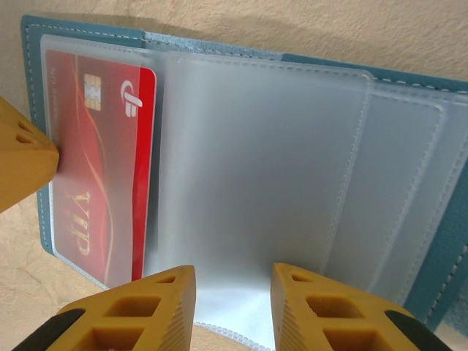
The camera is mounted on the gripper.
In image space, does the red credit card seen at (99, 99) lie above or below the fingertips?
Above
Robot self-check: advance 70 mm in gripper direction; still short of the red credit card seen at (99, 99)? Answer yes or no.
No
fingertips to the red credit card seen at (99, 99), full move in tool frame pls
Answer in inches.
1.8 in left, 2.0 in up, 1.1 in forward
